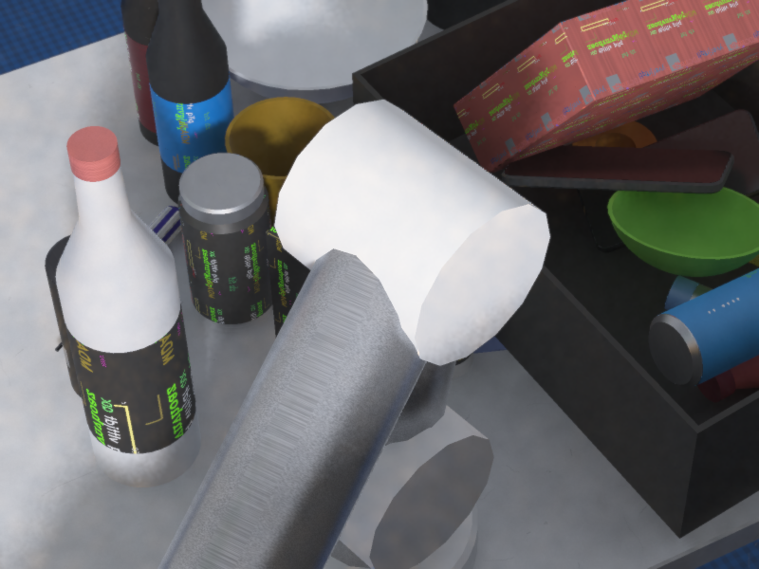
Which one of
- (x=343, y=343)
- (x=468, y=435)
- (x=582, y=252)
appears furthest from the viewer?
(x=582, y=252)

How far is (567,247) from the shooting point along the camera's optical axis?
151.4 centimetres

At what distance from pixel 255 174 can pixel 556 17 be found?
30.8cm

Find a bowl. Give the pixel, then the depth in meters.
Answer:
(688, 229), 1.444 meters

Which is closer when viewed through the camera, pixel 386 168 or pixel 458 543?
pixel 386 168

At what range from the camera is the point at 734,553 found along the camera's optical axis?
6.899ft

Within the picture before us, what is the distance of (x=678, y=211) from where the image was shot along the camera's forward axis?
1.450 metres

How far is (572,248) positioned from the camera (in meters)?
1.513

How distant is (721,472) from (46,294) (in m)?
0.525

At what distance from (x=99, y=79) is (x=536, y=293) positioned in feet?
1.568

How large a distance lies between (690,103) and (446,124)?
0.204 m

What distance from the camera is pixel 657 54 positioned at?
137.7 cm

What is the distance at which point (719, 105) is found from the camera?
5.282 feet

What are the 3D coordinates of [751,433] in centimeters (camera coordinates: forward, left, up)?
(130.1, -24.3, -9.8)

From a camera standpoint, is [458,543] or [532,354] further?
[532,354]

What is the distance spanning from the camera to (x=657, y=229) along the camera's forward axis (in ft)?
4.727

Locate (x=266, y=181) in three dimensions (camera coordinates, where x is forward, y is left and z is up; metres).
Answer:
(1.435, 0.082, 0.074)

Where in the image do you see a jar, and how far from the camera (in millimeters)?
(226, 237), 1397 millimeters

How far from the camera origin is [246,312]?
146.2 centimetres
